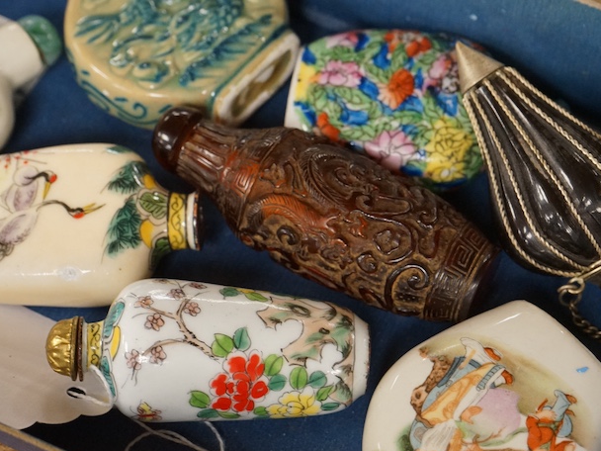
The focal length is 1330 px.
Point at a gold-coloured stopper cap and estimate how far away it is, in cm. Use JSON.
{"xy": [66, 347], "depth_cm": 28.2}
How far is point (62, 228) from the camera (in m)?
0.302
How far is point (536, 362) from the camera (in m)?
0.283
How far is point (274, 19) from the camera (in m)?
0.325
